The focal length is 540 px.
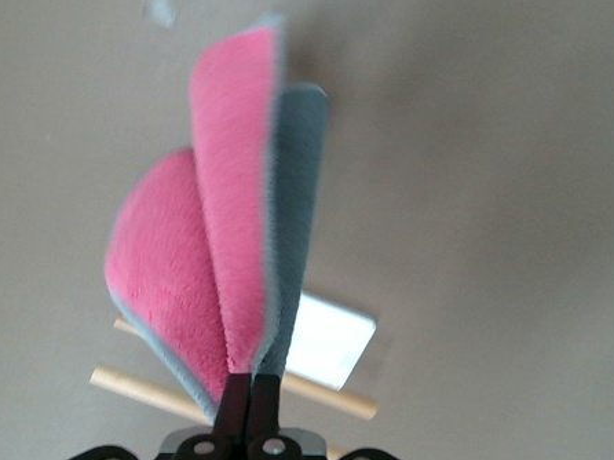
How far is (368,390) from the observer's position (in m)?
0.600

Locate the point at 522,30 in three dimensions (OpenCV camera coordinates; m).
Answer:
(0.180, -0.167, 0.445)

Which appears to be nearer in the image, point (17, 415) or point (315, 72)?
point (315, 72)

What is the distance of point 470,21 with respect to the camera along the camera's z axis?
1.451ft

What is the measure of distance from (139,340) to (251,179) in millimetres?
418

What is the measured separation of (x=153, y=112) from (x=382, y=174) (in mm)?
217

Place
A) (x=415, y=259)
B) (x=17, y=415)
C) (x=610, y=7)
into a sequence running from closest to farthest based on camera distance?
(x=610, y=7) → (x=415, y=259) → (x=17, y=415)

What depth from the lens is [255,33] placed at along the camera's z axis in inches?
11.01

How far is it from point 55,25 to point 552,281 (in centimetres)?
52.5

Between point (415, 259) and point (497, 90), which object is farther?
point (415, 259)

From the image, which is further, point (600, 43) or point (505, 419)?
point (505, 419)

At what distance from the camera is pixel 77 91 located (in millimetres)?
467

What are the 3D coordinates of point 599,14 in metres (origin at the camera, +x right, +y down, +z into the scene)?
(0.242, -0.179, 0.439)

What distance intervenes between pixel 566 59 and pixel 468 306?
25.1cm

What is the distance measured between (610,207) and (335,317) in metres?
0.283

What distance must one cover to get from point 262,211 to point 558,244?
41.2 cm

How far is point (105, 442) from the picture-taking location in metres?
0.637

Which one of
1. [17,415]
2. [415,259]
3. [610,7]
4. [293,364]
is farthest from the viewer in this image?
[17,415]

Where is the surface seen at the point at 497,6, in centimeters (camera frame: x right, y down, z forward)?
(15.8, -18.5, 43.7)

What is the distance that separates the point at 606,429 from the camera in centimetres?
61.9

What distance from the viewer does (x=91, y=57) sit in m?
0.454

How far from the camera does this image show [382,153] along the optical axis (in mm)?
490

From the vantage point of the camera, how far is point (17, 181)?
502 millimetres
